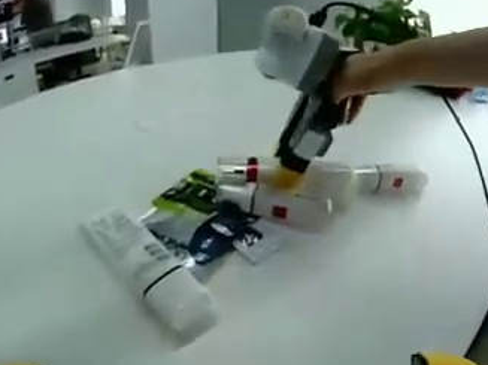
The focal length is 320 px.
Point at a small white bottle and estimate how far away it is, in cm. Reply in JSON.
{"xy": [127, 246], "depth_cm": 27.3}
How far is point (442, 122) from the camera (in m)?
0.632
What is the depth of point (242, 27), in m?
3.166
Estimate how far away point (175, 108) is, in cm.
63.6
